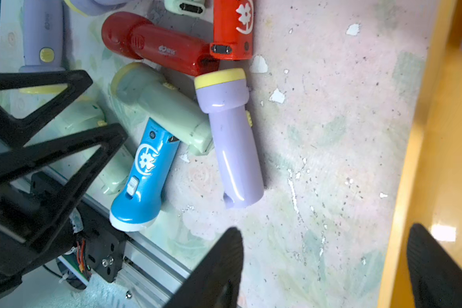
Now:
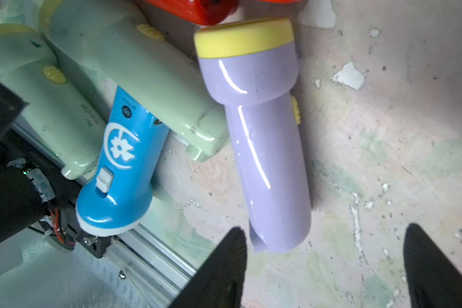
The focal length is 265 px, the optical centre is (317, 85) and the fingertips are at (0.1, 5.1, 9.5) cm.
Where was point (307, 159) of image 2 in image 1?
[260, 152]
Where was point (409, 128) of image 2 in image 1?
[310, 120]
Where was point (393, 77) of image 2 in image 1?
[298, 92]
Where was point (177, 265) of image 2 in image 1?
[174, 271]
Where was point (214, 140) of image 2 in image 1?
[203, 141]
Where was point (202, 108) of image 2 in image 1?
[196, 122]
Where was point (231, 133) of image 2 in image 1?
[212, 130]
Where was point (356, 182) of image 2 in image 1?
[289, 161]
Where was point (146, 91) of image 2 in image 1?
[165, 116]
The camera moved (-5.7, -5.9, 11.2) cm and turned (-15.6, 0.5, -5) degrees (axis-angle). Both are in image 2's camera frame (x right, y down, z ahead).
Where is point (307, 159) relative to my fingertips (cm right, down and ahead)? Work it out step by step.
In image 1: (260, 152)
Lens distortion: small
With the camera's turn undone = (260, 152) rotated by (15.6, -0.5, 5) degrees = (257, 73)
Shift in y = 73 - 159 = -86 px
Pixels from centre = 73 - 85 = -12 px
Depth = (focal length · move down - pixels from centre · move ahead) / shift = (265 · (-5.9) - (-12) · 11.2) / (-86) = (-1563.5 - (-134.4)) / (-86) = -1429.1 / (-86) = 16.6 cm
Right of the camera ≈ -0.6 cm
Down from the camera ≈ 4.3 cm
From the fingertips = (right, down, depth) - fingertips = (-0.6, 4.3, 16.6) - (0.1, 5.1, 9.5) = (-0.7, -0.8, 7.1) cm
Between the fingers? no
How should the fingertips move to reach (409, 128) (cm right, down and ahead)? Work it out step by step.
In image 1: (310, 120)
Lens distortion: small
With the camera's turn undone = (310, 120) rotated by (15.6, -0.5, 5) degrees = (308, 47)
Shift in x = 308 - 409 = -101 px
Pixels from centre = 308 - 317 = -9 px
Depth = (focal length · move right - pixels from centre · move ahead) / shift = (265 · (-5.7) - (-9) · 11.2) / (-101) = (-1510.5 - (-100.8)) / (-101) = -1409.7 / (-101) = 14.0 cm
Right of the camera ≈ 4.8 cm
Down from the camera ≈ 2.1 cm
From the fingertips = (right, down, depth) - fingertips = (4.8, 2.1, 14.0) - (0.1, 5.1, 9.5) = (4.7, -3.0, 4.5) cm
Between the fingers? no
